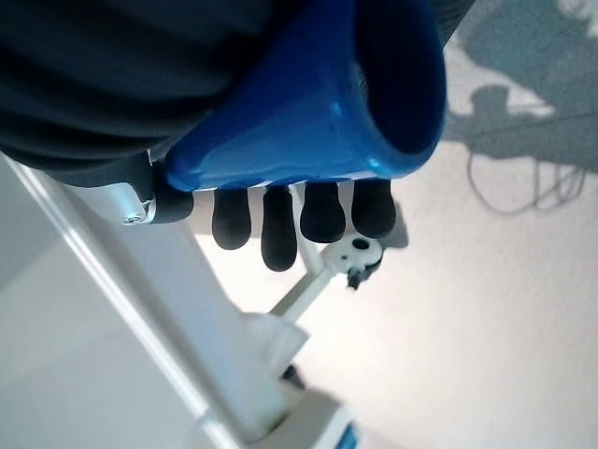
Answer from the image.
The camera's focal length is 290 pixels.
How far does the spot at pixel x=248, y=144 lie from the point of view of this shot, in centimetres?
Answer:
About 6.4 centimetres
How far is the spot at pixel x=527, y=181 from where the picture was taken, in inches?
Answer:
About 18.4 inches
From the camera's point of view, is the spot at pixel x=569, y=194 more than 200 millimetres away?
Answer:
Yes
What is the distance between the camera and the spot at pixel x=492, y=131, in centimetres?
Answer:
About 46.4 centimetres
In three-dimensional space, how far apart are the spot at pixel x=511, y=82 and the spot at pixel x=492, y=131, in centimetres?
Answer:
About 6.9 centimetres
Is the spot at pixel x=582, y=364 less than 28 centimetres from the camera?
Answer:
No
